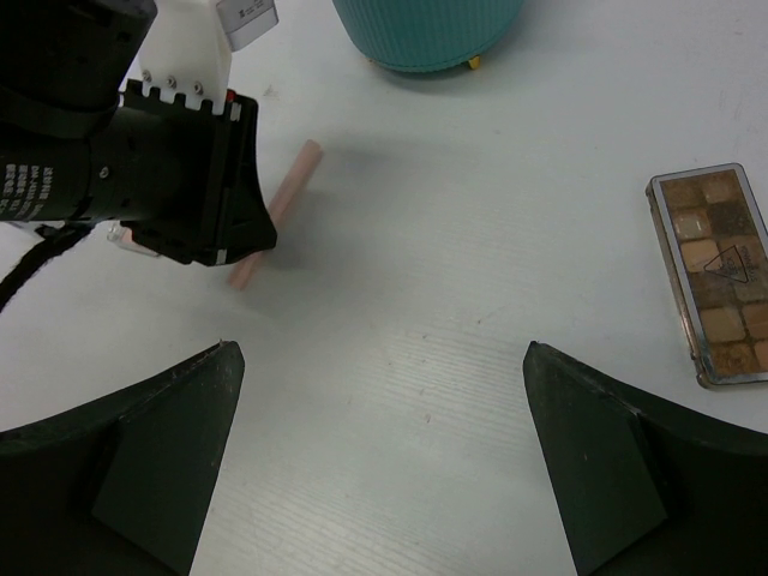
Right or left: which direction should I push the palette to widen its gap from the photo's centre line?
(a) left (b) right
b
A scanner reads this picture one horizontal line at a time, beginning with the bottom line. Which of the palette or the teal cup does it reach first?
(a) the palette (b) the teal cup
a
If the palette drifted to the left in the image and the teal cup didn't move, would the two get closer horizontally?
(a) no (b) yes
b
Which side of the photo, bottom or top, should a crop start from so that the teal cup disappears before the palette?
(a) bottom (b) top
b
